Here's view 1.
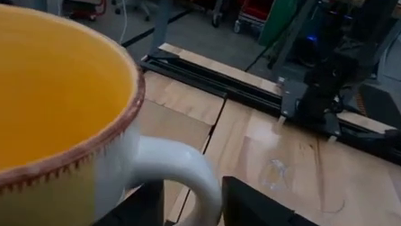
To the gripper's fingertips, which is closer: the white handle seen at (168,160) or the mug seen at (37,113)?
the white handle

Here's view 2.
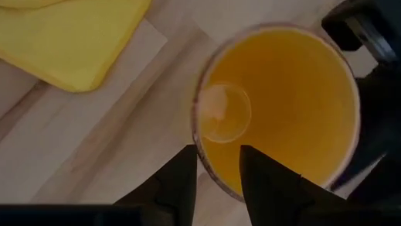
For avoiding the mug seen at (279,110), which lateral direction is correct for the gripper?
left

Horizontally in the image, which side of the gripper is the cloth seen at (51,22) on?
left

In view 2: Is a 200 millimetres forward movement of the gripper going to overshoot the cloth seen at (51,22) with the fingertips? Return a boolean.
true

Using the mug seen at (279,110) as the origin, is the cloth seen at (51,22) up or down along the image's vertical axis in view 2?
up

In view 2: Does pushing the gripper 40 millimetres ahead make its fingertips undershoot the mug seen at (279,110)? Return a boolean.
true

